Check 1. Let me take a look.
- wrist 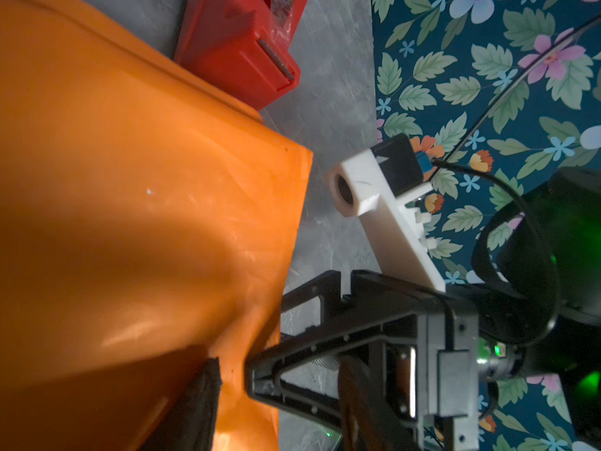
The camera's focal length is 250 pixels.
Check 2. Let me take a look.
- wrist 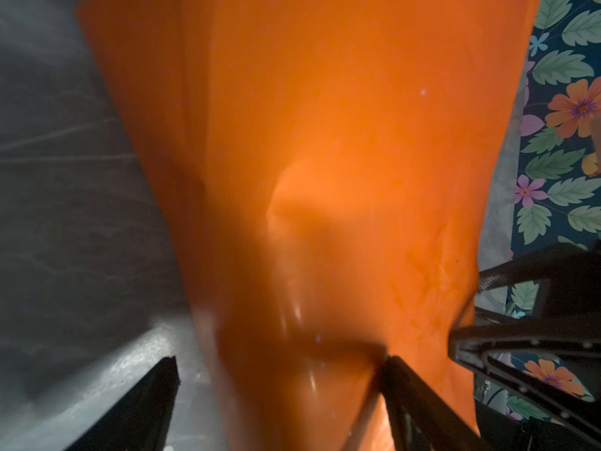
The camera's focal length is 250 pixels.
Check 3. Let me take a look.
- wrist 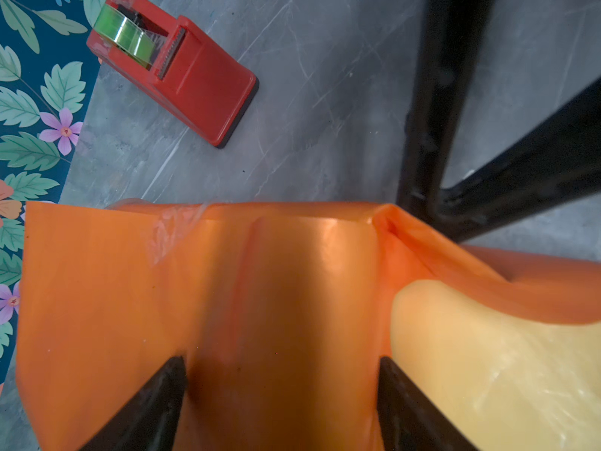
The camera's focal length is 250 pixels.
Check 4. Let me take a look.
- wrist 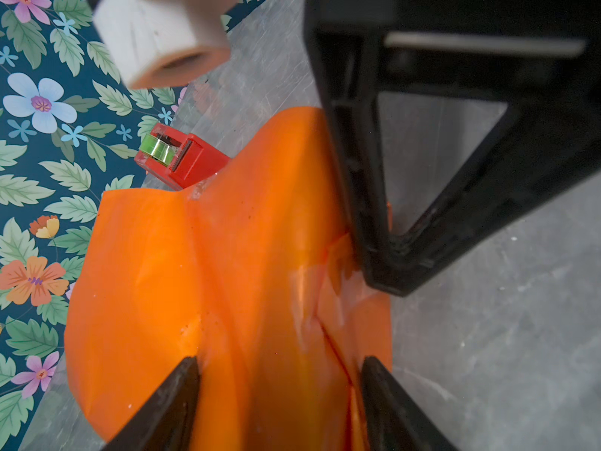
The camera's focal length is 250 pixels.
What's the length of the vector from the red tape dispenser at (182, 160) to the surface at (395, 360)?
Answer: 22.0 centimeters
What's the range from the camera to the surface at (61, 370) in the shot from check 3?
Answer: 12.0 centimeters
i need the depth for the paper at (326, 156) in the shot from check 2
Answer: 6.0 centimeters
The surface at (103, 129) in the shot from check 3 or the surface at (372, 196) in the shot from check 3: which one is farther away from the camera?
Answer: the surface at (103, 129) in the shot from check 3
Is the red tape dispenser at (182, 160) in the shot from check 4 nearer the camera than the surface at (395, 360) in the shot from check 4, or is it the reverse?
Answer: the surface at (395, 360) in the shot from check 4
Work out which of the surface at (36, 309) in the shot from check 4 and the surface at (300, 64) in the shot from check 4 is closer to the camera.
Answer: the surface at (300, 64) in the shot from check 4
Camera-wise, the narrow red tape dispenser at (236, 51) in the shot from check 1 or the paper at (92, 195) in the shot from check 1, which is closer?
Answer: the paper
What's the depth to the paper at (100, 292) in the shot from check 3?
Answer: 11.9 centimeters
